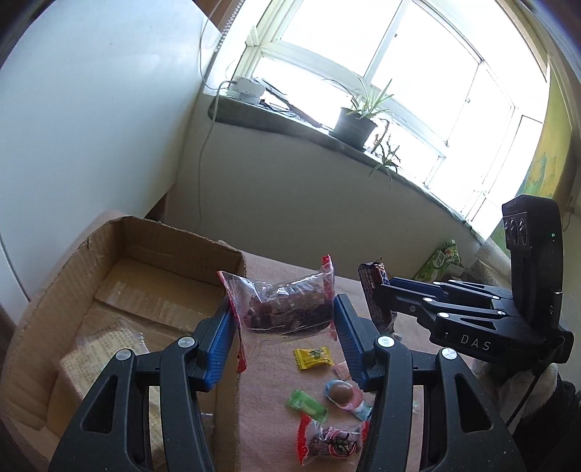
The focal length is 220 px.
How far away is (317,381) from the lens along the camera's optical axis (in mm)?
213

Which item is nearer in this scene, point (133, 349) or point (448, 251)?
point (133, 349)

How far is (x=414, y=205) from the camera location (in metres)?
0.783

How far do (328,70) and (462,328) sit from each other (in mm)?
1455

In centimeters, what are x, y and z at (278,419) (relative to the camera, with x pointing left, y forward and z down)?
(0.7, 16.2, 16.9)

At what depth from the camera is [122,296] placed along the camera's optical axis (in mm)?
188

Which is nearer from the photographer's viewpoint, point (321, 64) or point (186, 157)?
point (186, 157)

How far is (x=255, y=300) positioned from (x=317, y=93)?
4.582 feet

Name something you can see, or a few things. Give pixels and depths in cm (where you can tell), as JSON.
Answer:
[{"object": "plant", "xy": [354, 123], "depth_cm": 63.4}, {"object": "open cardboard box", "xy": [153, 276], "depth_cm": 23.1}, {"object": "wrapped cracker pack", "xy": [105, 349]}, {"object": "yellow candy", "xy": [314, 358], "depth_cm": 23.0}, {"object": "green candy", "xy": [307, 403], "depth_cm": 18.4}, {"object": "red-ended sweet", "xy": [332, 443]}]

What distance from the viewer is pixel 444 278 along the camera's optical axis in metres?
0.883

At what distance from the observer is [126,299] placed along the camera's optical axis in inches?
7.41

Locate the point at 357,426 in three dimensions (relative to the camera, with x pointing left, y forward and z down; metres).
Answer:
(-0.078, 0.173, 0.203)

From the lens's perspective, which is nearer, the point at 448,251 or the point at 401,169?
the point at 448,251

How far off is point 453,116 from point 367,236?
58.17 inches

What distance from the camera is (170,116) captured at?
41.6 cm

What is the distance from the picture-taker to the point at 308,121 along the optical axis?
924 millimetres

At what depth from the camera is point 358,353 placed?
0.072 m

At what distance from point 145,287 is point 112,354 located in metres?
0.110
